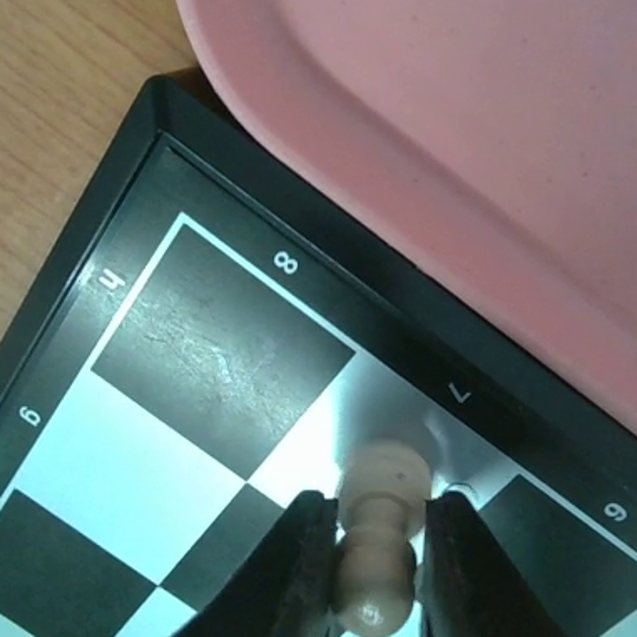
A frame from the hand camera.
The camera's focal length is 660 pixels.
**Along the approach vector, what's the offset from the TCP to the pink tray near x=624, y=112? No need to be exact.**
1in

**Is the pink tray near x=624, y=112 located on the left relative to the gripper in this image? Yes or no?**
no

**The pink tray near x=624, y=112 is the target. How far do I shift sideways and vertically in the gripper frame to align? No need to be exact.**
1in to the right; 2in up

